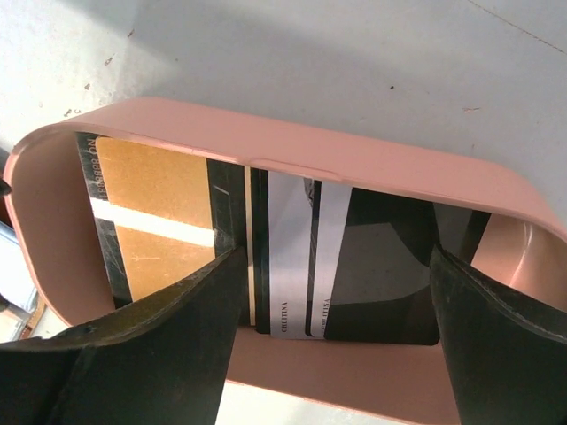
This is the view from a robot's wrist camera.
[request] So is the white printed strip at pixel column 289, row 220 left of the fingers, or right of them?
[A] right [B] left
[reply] [B]
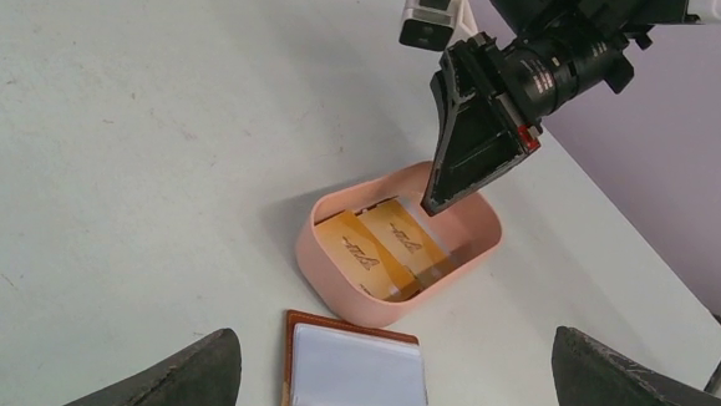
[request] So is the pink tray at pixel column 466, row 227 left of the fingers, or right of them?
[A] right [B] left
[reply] [A]
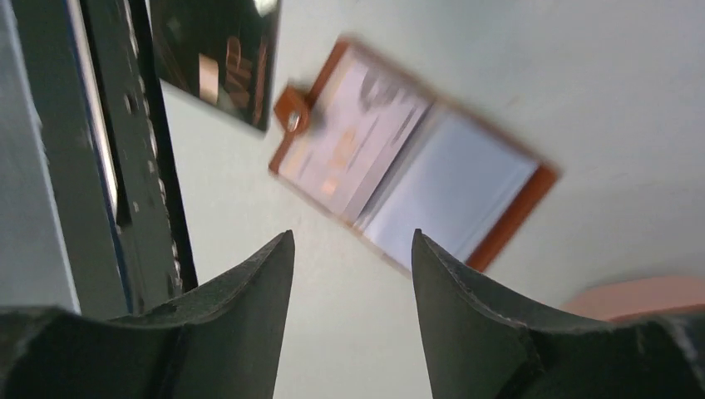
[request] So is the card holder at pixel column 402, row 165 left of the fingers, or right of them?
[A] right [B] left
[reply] [A]
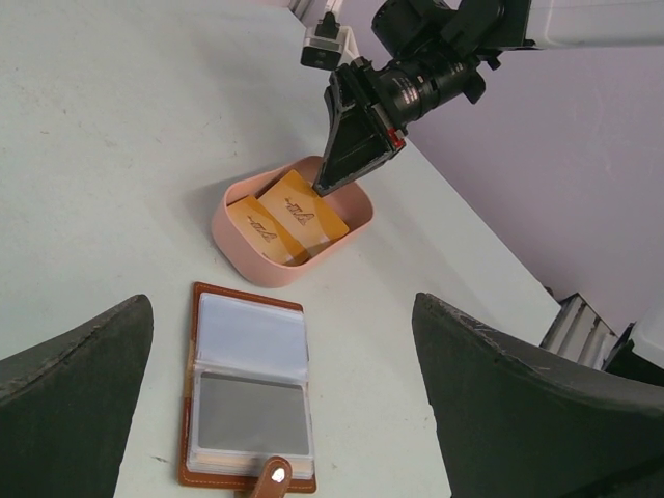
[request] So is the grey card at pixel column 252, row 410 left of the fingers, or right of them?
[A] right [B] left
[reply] [B]
